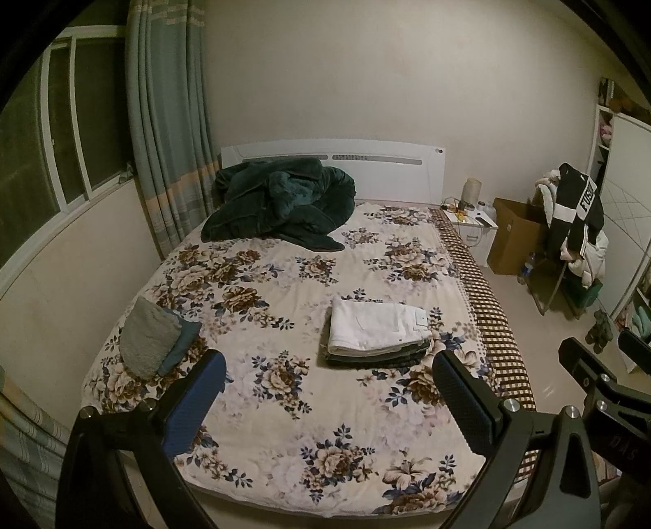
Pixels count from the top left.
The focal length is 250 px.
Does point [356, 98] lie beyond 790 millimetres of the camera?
yes
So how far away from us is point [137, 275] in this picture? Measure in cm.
140.1 centimetres
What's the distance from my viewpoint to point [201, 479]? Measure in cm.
47.5 centimetres
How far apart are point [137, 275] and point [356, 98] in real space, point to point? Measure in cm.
198.9 centimetres
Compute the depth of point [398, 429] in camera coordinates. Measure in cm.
64.0 centimetres
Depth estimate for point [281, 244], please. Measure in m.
1.438 metres
